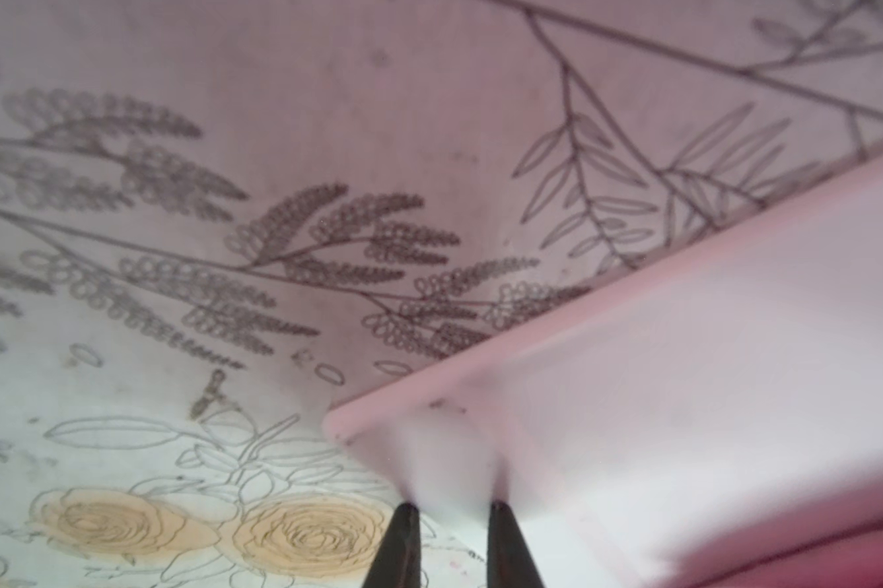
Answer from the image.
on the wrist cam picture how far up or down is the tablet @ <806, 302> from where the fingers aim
5.4 centimetres up in the tool frame.

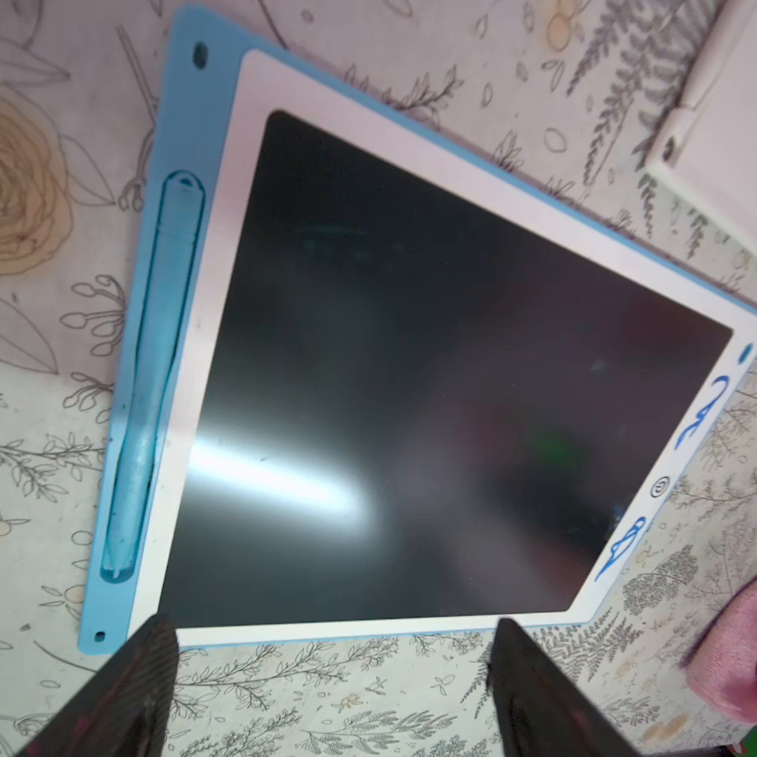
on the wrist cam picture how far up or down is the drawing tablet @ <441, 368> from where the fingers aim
2.3 centimetres up in the tool frame.

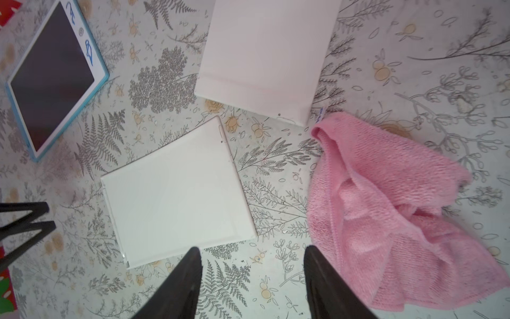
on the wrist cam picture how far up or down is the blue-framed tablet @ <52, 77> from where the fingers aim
6.7 centimetres up in the tool frame.

